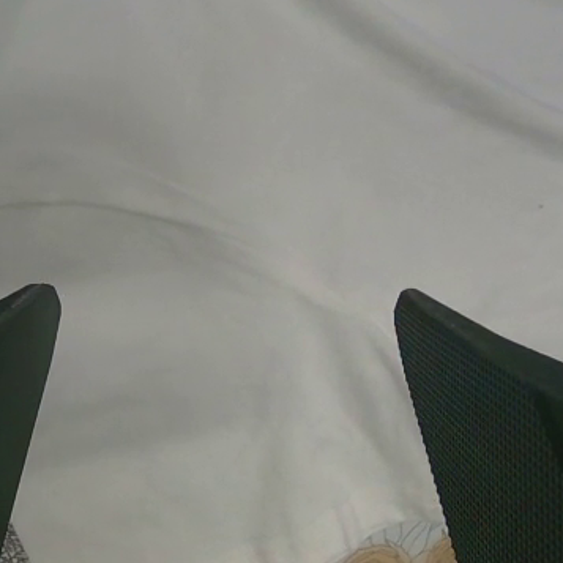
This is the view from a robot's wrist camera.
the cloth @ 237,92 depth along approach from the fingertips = 9.8 centimeters.
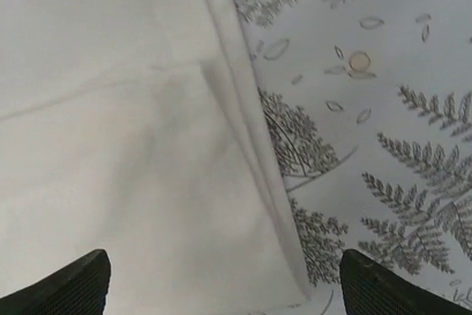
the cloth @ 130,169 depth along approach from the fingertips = 6.6 centimeters.
